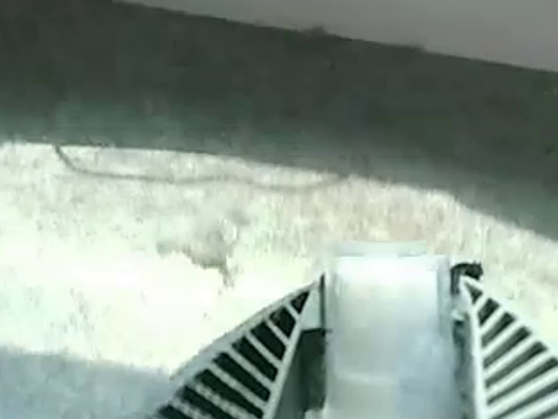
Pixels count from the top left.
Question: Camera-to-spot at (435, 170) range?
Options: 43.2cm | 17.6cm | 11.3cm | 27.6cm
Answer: 43.2cm

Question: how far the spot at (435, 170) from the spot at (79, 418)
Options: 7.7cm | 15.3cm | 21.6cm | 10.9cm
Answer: 21.6cm

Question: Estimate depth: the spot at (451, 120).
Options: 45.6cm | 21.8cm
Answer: 45.6cm

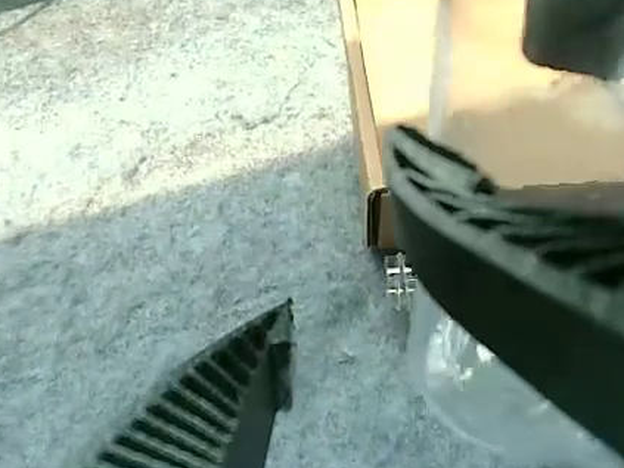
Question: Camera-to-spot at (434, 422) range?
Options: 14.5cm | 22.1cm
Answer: 22.1cm

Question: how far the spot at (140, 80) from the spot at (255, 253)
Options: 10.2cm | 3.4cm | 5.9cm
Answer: 10.2cm

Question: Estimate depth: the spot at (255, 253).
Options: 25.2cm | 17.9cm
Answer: 25.2cm

